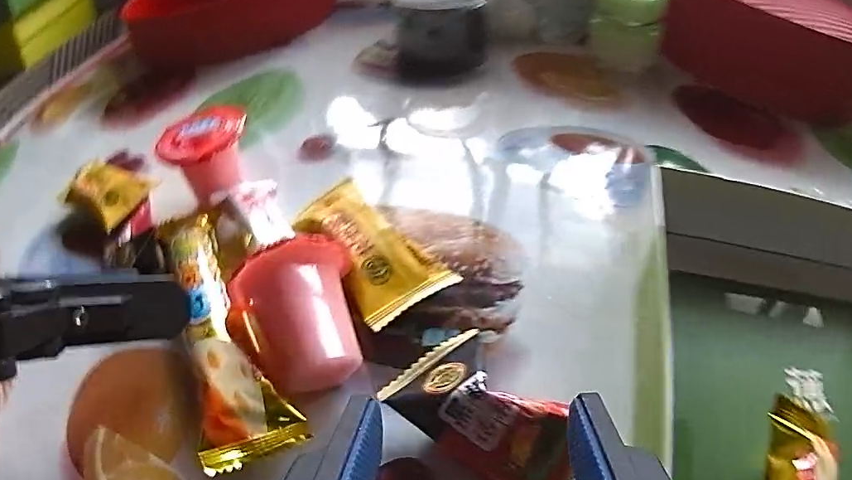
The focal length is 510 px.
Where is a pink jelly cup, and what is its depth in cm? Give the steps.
Pixel: (290, 285)
Edges: (276, 243), (330, 387)
Size in the image = √((330 − 276)² + (387 − 243)²) = 154 px
Actual size ≈ 5.1 cm
Depth = focal length × actual size ÷ size in the image = 510 × 5.1 ÷ 154 = 16.9 cm
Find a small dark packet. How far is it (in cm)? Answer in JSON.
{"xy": [506, 438], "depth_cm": 14.1}
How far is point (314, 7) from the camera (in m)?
0.39
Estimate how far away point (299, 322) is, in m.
0.16
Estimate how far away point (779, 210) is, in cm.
19.5
